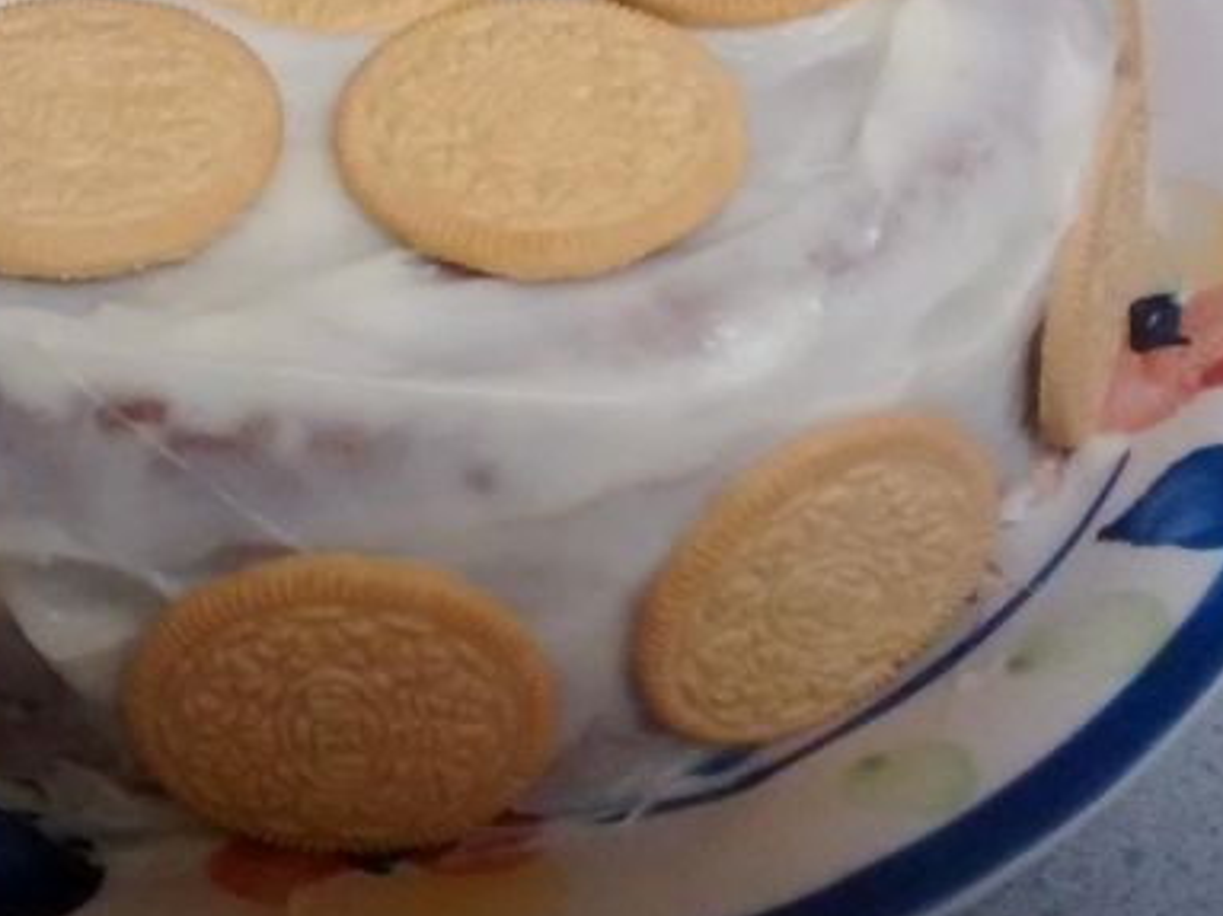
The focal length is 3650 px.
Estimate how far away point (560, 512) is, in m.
0.40
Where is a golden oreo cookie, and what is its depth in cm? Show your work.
Location: (340, 703)
Endpoints: (122, 694), (554, 713)
Size in the image = √((554 - 122)² + (713 - 694)²) = 432 px
Real size ≈ 4.7 cm
Depth = focal length · real size / size in the image = 3650 · 4.7 / 432 = 39.7 cm
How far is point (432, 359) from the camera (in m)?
0.40
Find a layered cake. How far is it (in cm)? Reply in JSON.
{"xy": [336, 151], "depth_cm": 41.4}
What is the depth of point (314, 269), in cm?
40.5
